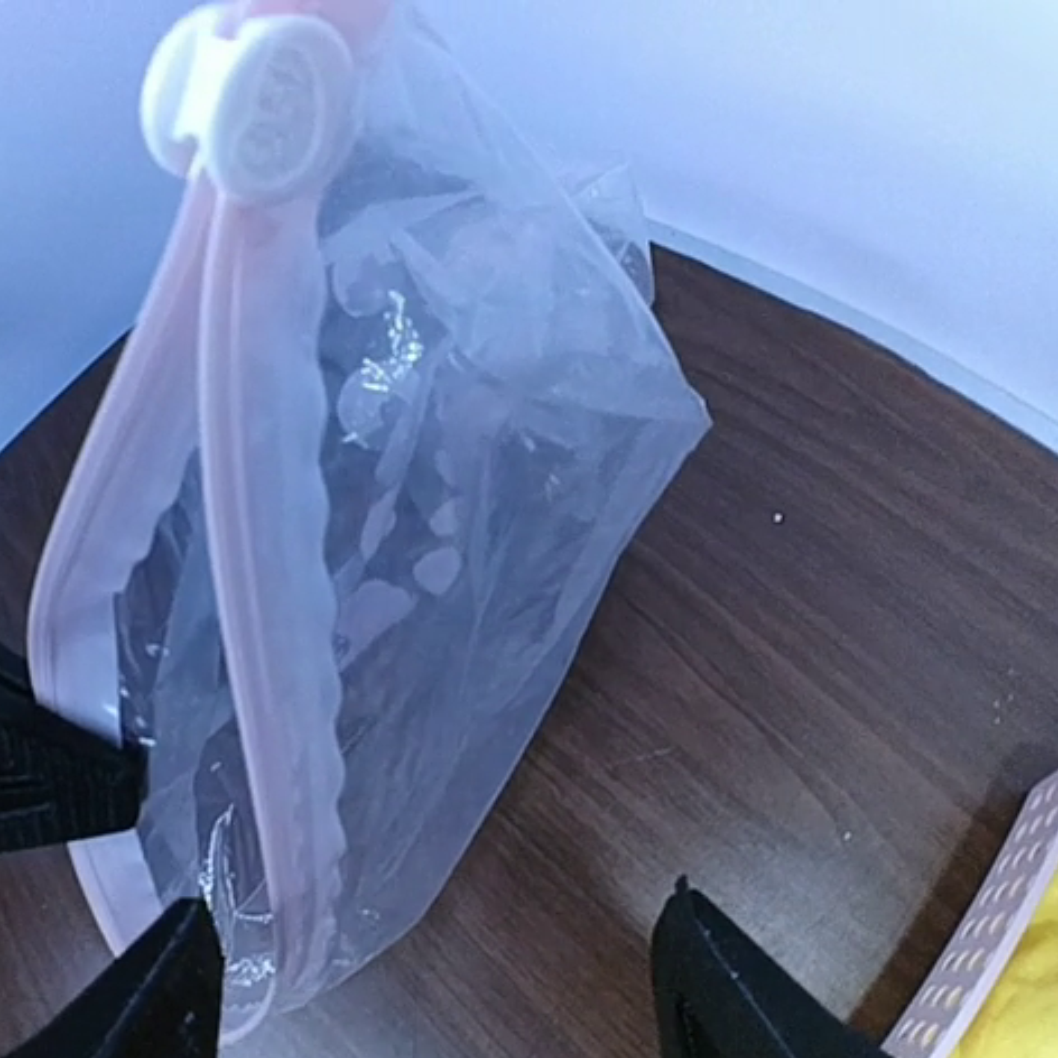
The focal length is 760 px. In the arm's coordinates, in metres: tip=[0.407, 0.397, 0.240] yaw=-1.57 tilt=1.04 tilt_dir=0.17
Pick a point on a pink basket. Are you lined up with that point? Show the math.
Pink basket: pixel (967, 976)
Spot straight below the gripper: (588, 967)
Gap right in the picture ≈ 0.136 m
Gap up in the picture ≈ -0.029 m
Picture right, in the arm's axes = (cos(yaw), sin(yaw)) = (cos(-1.57), sin(-1.57)) = (0.001, -1.000)
Picture up, in the arm's axes = (-sin(yaw), cos(yaw)) = (1.000, 0.001)
Move = gap right × picture right + gap up × picture up = 0.136 × (0.001, -1.000) + (-0.029) × (1.000, 0.001) = (-0.029, -0.136) m
Goal = tip + move = (0.407, 0.397) + (-0.029, -0.136) = (0.378, 0.261) m
Distance to move = √((-0.029)² + (-0.136)²) = 0.139 m
Lined up (within 0.02 m)? 0.139 ≥ 0.02, so no
